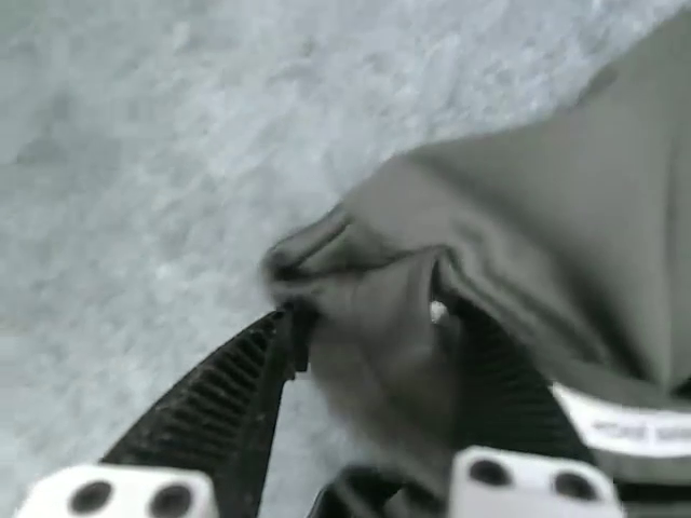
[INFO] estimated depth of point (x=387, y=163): 12.2 centimeters
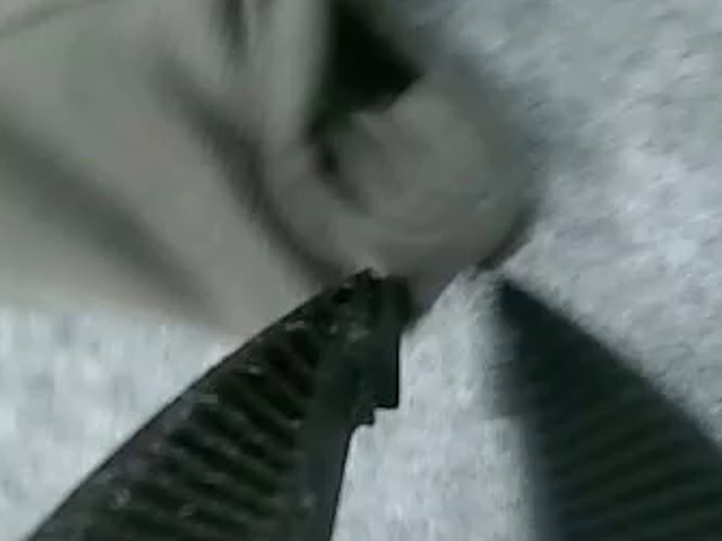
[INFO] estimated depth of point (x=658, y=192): 15.3 centimeters
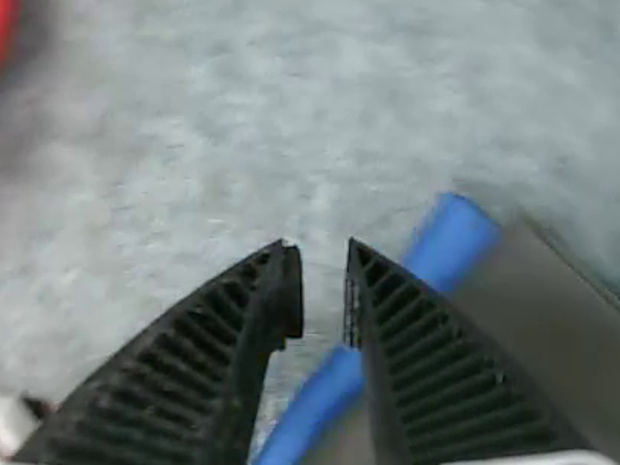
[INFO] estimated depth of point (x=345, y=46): 21.2 centimeters
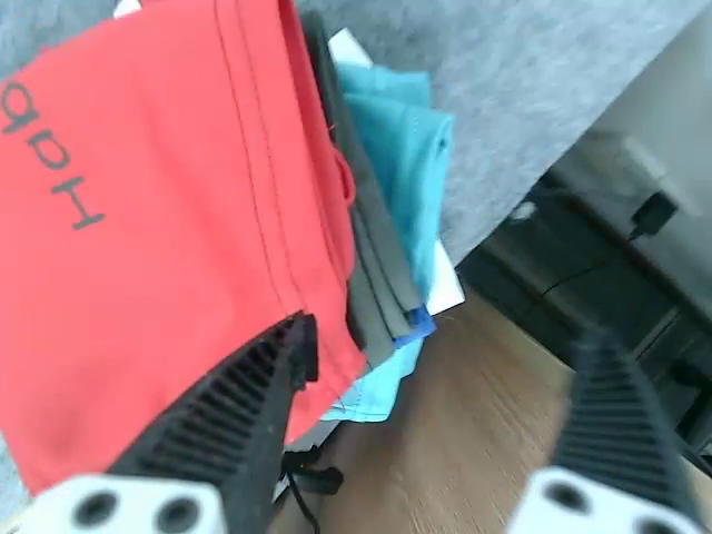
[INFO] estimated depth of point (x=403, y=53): 25.0 centimeters
